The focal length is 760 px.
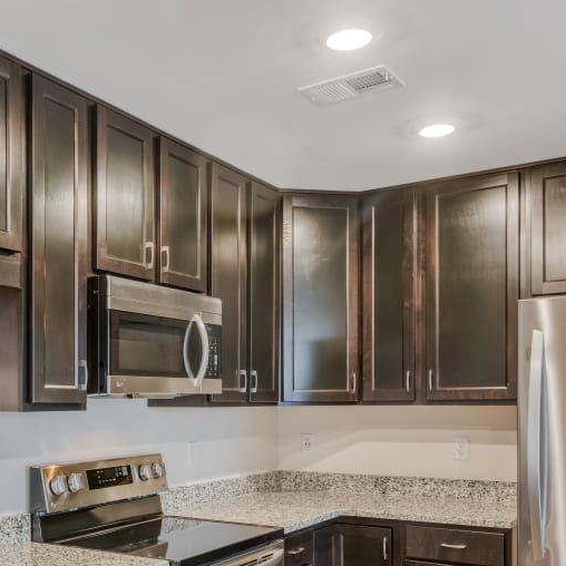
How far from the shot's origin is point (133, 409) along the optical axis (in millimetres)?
3103

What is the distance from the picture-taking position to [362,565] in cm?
336

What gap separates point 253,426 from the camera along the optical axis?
400 cm

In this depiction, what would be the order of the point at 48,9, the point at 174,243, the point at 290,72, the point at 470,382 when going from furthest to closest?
the point at 470,382
the point at 174,243
the point at 290,72
the point at 48,9

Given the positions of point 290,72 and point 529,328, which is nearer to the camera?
point 290,72

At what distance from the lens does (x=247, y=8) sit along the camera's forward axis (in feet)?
6.85

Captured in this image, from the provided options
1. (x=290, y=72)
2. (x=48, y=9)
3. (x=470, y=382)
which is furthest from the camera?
(x=470, y=382)

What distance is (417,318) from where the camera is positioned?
12.0ft

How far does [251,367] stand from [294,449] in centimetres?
95

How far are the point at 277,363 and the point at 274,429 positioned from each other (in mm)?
728

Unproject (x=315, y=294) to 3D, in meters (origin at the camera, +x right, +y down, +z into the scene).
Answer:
(0.15, 0.06, 3.77)

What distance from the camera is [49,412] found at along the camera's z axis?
8.80ft

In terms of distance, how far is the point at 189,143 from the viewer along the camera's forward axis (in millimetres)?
3093

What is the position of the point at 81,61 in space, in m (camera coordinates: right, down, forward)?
(-0.61, -0.66, 2.35)

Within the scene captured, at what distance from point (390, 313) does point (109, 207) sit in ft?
5.26

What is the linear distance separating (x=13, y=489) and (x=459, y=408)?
2249mm

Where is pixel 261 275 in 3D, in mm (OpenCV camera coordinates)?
(-106, -28, 3586)

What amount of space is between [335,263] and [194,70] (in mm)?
1565

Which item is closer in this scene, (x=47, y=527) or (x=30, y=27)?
(x=30, y=27)

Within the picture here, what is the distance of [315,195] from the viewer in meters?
3.83

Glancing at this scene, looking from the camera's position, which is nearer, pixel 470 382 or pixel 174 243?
pixel 174 243

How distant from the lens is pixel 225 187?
132 inches

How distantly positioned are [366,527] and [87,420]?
1372mm
